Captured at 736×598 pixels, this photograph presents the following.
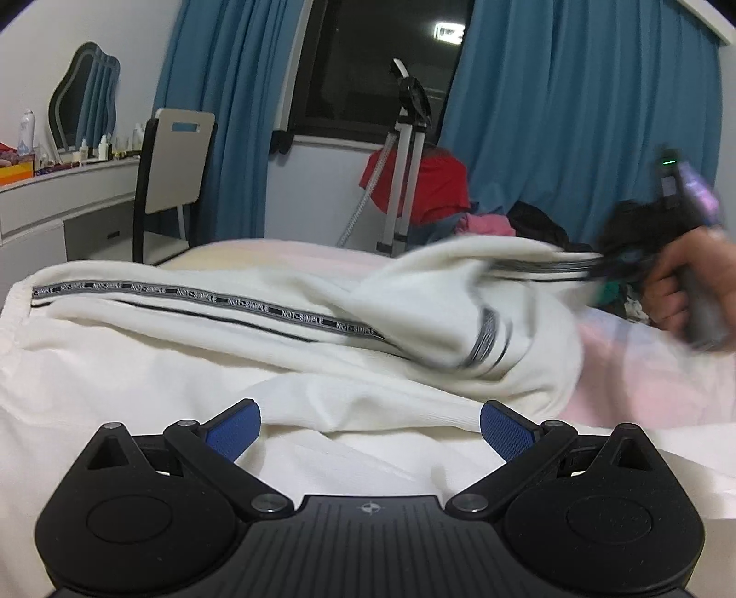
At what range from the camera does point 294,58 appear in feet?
4.624

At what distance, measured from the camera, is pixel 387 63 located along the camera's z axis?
1.426 m

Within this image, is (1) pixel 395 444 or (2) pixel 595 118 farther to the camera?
(2) pixel 595 118

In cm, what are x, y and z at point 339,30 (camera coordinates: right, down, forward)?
(-18.4, -155.7, 136.7)

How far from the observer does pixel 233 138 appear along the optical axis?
1437mm

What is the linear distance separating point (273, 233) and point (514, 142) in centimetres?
134.1

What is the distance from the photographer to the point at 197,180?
1.150m

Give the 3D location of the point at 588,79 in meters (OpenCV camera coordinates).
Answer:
(1.057, -1.170, 1.127)

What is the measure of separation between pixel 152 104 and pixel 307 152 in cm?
101.5

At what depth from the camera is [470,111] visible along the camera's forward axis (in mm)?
1378

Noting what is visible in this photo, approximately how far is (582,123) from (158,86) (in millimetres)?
2275

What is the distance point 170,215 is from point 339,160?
932mm

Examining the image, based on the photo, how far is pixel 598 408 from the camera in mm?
299

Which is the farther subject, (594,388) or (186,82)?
(186,82)

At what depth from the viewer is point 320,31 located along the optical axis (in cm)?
136.8

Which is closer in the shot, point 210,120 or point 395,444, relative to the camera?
point 395,444

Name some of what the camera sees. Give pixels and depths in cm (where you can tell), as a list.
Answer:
- tripod (405, 157): 105.7 cm
- white garment (285, 322)
- chair (175, 170): 99.2 cm
- white dresser (60, 203)

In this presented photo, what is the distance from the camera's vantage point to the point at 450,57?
1.354 m
